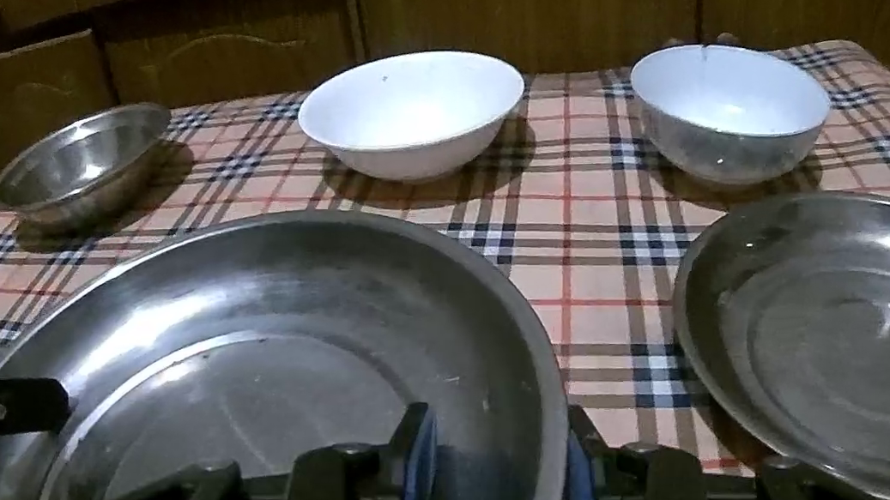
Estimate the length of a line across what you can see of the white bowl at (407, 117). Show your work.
Actual size ≈ 13.8 cm
Edge pixels: (308, 136), (518, 99)
Size in pixels = √((518 − 308)² + (136 − 99)²) = 213 px
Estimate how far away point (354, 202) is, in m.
0.411
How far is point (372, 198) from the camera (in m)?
0.415
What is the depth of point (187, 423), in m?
0.185
